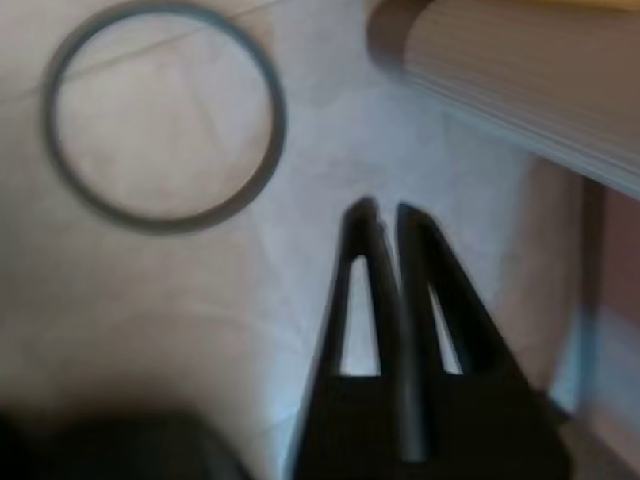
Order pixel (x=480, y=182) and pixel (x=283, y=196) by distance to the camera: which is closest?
Pixel (x=283, y=196)
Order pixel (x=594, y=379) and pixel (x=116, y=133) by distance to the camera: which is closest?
Pixel (x=116, y=133)
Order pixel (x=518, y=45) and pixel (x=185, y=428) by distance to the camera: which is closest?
Pixel (x=518, y=45)
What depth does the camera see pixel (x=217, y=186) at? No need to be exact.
63 centimeters
